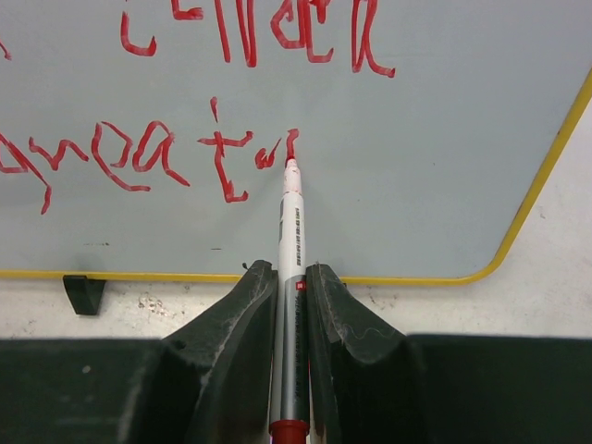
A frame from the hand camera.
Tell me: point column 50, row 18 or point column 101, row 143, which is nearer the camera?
point column 50, row 18
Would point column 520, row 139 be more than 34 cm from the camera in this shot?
No
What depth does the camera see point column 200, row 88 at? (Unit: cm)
17.6
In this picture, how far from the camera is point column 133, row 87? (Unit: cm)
17.6
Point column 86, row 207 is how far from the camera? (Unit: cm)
22.0
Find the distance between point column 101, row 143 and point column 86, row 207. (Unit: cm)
4.5
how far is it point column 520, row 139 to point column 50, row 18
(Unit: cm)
21.1
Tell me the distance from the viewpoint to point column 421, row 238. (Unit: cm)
23.3
